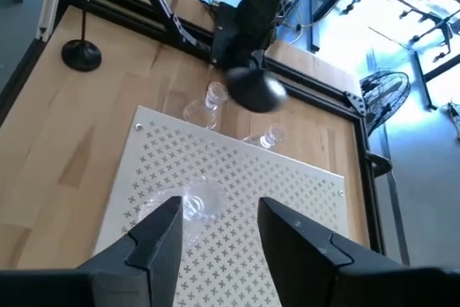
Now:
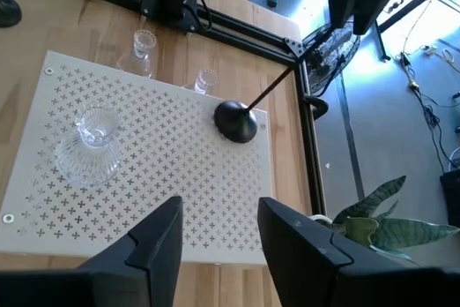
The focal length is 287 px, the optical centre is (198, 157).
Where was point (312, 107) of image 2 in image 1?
[373, 165]
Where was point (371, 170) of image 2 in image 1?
[415, 226]
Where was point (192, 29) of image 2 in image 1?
[257, 80]
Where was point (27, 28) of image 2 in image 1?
[106, 73]
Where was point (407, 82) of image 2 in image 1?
[455, 134]
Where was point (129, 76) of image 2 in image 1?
[212, 134]
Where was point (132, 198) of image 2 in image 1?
[213, 269]
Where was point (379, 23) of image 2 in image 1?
[424, 72]
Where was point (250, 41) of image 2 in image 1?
[312, 93]
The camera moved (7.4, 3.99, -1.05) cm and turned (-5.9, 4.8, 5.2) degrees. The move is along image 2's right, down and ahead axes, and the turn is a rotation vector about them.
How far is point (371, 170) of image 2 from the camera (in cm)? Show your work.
Same point in image 1: (415, 226)
Lens distortion: small
With the camera's turn undone = (415, 226) rotated by (5.9, -4.8, -5.2) degrees = (380, 175)
Disparity in x = 380 - 371 = 9 px, too small to triangulate
Depth by eye ≈ 214.0 cm
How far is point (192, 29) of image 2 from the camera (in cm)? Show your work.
Same point in image 1: (257, 80)
Lens distortion: small
With the camera's turn undone = (257, 80) rotated by (5.9, -4.8, -5.2) degrees = (225, 44)
Disparity in x = 225 - 192 = 33 px
Pixels from centre = 225 - 198 = 27 px
Depth = (focal length × move right - pixels from centre × move ahead) / disparity = (287 × 7.4 - 27 × (-1.05)) / 33 = (2123.8 - (-28.35)) / 33 = 2152.15 / 33 = 65.2 cm
